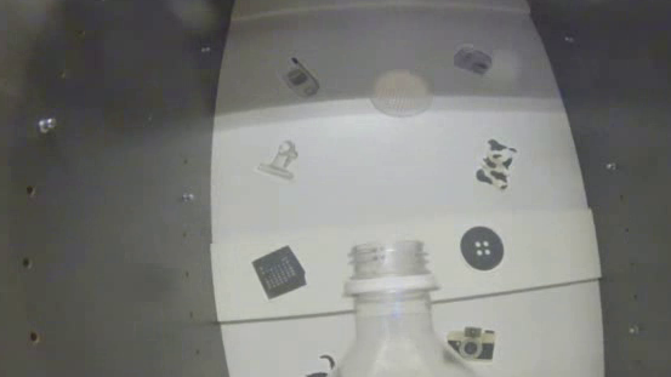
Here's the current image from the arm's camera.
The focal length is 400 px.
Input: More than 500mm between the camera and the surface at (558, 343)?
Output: No.
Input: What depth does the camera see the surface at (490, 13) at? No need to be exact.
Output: 435mm.
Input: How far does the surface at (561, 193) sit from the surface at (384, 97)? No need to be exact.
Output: 213mm.
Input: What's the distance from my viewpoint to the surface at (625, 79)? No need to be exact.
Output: 258mm.
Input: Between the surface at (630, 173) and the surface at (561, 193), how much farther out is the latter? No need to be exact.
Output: 76mm.
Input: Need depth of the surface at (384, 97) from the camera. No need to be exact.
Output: 396mm.
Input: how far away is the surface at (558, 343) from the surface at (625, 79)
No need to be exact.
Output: 289mm.
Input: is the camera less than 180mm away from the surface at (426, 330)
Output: Yes.
